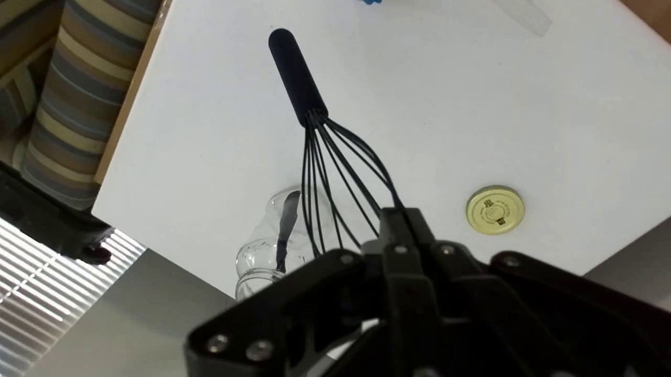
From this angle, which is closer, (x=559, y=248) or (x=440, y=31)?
(x=440, y=31)

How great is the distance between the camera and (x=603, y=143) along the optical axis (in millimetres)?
424

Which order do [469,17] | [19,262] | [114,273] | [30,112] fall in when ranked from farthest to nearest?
[114,273] → [19,262] → [30,112] → [469,17]

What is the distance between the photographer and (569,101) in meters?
0.410

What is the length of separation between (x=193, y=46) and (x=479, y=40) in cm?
31.7

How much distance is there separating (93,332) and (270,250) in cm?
72.9

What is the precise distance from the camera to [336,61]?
16.87 inches

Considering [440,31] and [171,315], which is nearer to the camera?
[440,31]

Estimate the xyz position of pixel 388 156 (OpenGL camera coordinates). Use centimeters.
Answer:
(6.6, 4.1, -47.3)

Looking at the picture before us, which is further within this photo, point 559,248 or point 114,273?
point 114,273

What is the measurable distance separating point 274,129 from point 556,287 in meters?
0.410

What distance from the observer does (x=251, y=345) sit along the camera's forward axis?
8.5cm

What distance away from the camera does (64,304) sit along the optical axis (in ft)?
3.025

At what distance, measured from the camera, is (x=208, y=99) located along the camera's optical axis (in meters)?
0.474

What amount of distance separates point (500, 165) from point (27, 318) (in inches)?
40.07

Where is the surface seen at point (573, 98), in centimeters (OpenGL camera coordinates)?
(25.3, 9.7, -40.8)

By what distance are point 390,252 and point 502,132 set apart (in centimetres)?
36.6

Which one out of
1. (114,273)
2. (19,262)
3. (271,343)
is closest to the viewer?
(271,343)

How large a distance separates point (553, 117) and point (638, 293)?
44.7cm

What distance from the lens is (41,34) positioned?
22.43 inches

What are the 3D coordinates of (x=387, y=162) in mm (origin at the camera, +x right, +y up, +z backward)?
(65, 35, -477)

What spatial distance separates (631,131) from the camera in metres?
0.414

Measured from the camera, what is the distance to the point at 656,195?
1.450ft
